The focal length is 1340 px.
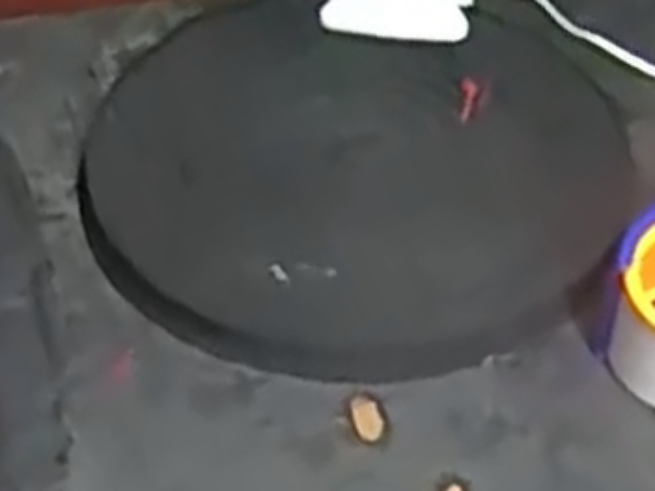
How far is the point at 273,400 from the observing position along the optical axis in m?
0.596

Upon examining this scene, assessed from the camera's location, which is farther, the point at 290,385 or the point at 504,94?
the point at 504,94

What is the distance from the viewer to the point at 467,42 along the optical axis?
76.9 centimetres

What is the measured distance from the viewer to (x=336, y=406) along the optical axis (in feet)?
1.940

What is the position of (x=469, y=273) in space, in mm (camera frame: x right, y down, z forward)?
(68, 13, 647)

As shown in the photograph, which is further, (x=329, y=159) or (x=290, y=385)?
(x=329, y=159)

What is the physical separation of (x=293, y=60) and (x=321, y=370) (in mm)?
207

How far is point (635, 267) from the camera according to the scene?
0.611 metres

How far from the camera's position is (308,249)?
645 mm

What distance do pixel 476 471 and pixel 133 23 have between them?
38.5 cm

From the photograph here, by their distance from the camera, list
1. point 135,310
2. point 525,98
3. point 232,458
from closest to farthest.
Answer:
point 232,458 < point 135,310 < point 525,98

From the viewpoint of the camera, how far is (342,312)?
2.052 ft

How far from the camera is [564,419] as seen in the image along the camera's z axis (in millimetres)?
593

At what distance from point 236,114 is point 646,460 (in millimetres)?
269

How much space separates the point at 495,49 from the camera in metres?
0.759

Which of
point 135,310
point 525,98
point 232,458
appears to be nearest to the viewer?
point 232,458

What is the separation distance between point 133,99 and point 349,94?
11.8 cm

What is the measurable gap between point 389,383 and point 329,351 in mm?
30

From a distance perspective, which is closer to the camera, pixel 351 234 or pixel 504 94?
pixel 351 234

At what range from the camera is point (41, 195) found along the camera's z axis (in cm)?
69.5

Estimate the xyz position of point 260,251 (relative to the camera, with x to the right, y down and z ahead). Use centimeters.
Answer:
(-3.2, 0.3, 64.3)

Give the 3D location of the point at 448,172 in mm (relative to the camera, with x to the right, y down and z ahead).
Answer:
(62, -38, 692)

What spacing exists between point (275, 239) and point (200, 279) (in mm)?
42
